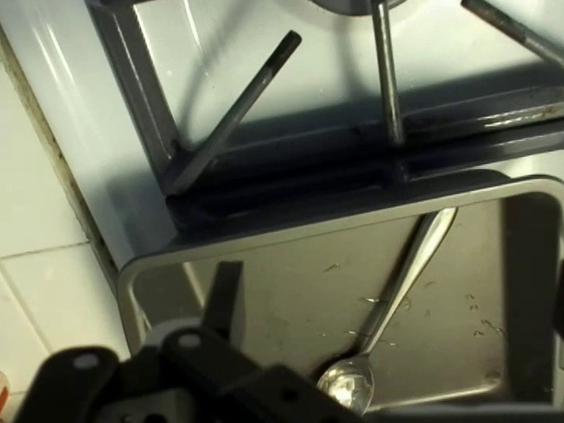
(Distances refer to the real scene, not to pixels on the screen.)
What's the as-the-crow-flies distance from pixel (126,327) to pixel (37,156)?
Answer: 10.5 centimeters.
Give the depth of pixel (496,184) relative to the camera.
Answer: 25.3 centimeters.
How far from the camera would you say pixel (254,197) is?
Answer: 32.5 centimeters.
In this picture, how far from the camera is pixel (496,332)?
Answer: 36.3 centimeters.
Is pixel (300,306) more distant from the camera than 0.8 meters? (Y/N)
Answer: N.
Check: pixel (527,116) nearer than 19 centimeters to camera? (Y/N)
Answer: N.
